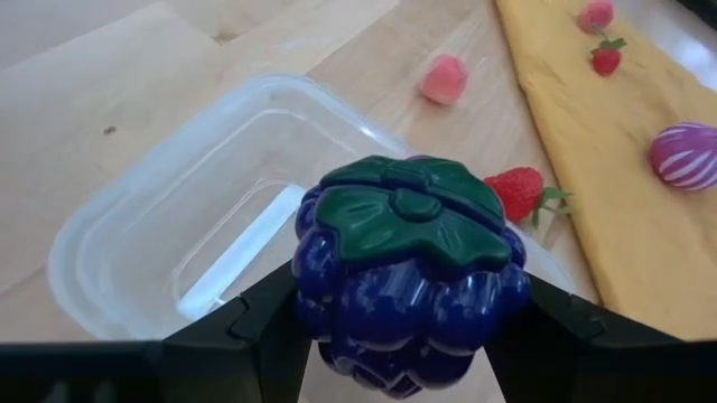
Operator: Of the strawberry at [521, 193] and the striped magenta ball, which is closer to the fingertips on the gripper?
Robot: The strawberry.
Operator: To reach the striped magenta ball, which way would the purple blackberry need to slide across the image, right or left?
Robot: Right.
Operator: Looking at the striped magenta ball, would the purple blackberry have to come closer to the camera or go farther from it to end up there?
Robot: Farther.
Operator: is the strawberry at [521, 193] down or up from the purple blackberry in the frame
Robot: Up.
